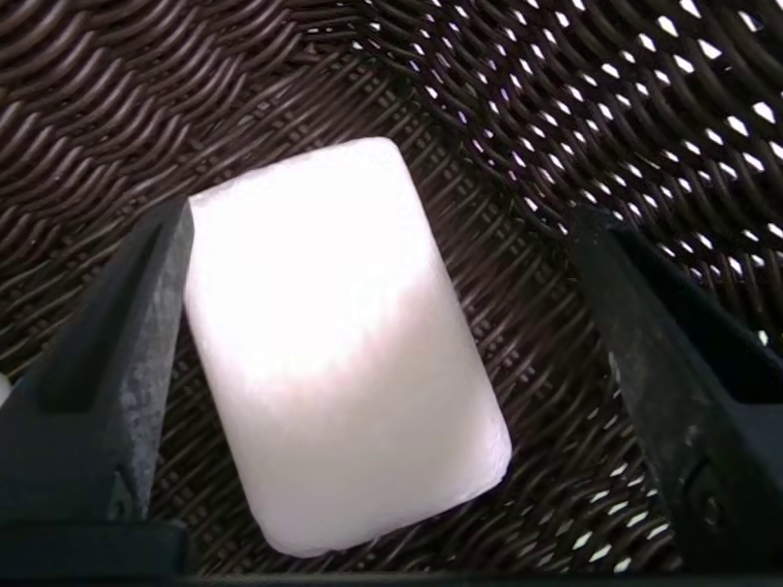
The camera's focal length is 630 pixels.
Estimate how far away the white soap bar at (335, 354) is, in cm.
14.1
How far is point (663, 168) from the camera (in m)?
0.13
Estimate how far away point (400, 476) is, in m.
0.14
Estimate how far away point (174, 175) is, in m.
0.18
